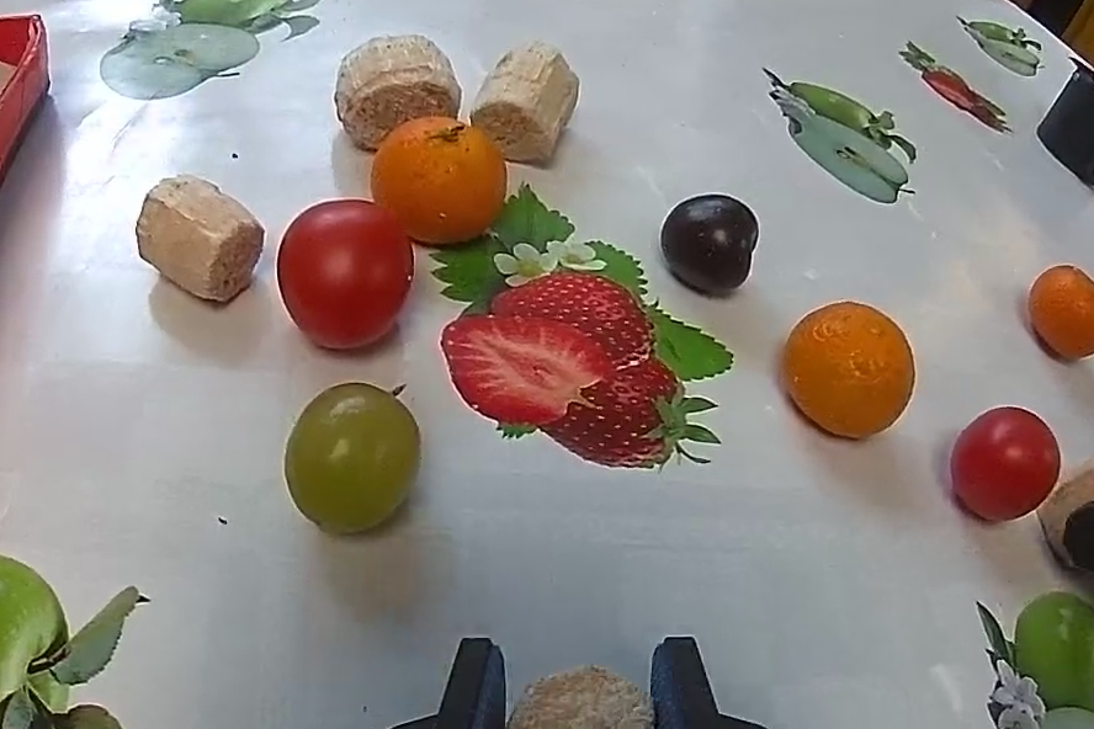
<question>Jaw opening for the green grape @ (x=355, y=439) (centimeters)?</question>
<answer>2.4 centimetres</answer>
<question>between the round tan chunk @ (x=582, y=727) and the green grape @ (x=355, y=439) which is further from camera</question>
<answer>the green grape</answer>
